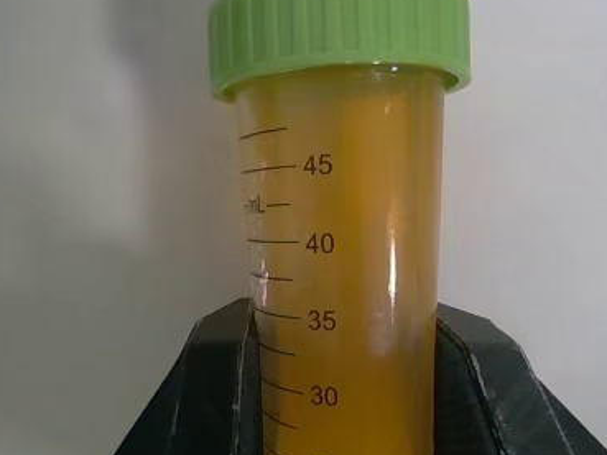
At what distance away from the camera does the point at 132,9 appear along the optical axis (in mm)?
104

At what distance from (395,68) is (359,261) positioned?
0.079 ft

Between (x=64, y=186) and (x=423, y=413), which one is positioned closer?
(x=423, y=413)

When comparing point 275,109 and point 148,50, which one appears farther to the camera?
point 148,50

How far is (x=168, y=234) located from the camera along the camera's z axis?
10.6cm

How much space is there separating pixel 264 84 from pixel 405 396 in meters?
0.04

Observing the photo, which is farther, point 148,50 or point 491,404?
point 148,50

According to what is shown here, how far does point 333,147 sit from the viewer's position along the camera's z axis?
0.08 metres

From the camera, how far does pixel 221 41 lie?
0.268 ft

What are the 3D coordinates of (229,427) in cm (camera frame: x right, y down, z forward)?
(-0.8, 2.1, 6.7)

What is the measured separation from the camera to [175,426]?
67mm

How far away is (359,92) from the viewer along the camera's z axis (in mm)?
81

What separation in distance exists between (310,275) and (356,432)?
0.02 metres

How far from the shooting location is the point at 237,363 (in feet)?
0.25

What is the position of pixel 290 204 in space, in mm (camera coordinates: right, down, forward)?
(-2, -3, 82)

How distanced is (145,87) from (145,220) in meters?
0.02

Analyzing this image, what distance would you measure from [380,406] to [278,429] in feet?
0.05

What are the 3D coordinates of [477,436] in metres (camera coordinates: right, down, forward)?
(0.018, 0.022, 0.067)

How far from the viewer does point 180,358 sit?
0.248ft

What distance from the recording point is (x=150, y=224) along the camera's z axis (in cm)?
10.6
